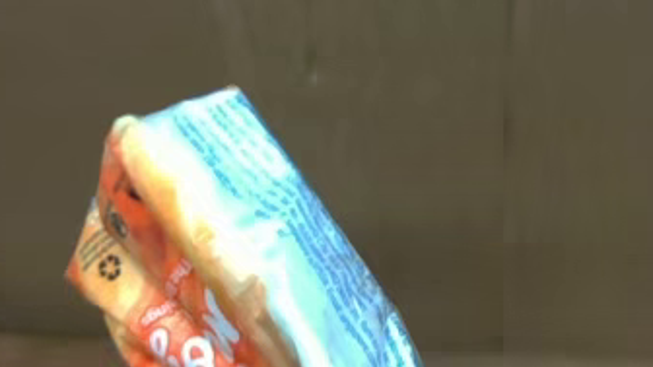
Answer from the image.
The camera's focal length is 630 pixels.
range to the spot at (584, 309) = 16 inches
the spot at (436, 30) camera distance = 12 inches
range to the spot at (8, 160) = 17 inches
more distant: the spot at (311, 14) or the spot at (2, 352) = the spot at (2, 352)
the spot at (416, 59) camera depth = 12 inches
camera range to the spot at (98, 6) = 13 inches
